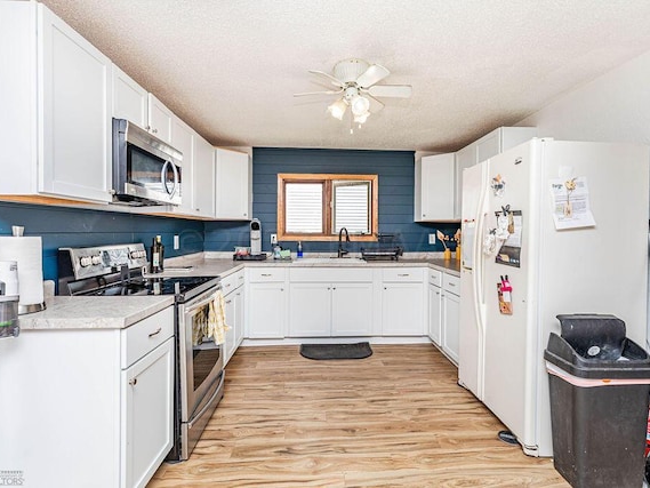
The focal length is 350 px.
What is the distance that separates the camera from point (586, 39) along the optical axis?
1.89 metres

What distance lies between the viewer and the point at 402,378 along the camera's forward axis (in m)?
2.91

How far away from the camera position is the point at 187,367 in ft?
6.17

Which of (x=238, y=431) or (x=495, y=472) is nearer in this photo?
(x=495, y=472)

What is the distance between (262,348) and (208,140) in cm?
234

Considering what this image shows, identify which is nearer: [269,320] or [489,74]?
[489,74]

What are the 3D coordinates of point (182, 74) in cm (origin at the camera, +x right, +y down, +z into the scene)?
(-94, -111, 230)

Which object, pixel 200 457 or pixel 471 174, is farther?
pixel 471 174

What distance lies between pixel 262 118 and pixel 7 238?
7.28 feet

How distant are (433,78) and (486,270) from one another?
4.33ft

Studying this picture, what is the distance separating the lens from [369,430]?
2161 millimetres

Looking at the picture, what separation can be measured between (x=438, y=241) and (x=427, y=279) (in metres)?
0.82

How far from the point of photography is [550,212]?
73.3 inches

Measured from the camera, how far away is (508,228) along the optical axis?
2.05 metres

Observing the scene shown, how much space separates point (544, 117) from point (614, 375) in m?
2.12

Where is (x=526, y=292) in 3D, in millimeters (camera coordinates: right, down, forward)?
(1079, 259, 1909)

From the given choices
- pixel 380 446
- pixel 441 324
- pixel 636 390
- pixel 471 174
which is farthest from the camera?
pixel 441 324

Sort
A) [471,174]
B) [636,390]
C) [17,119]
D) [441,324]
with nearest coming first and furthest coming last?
[17,119]
[636,390]
[471,174]
[441,324]

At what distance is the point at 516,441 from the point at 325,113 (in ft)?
8.85

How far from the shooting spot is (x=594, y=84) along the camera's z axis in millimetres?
2385

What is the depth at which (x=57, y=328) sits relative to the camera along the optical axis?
1317mm

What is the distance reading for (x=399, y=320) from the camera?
3716 millimetres

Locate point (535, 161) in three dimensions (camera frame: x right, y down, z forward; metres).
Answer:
(1.10, -0.43, 1.86)
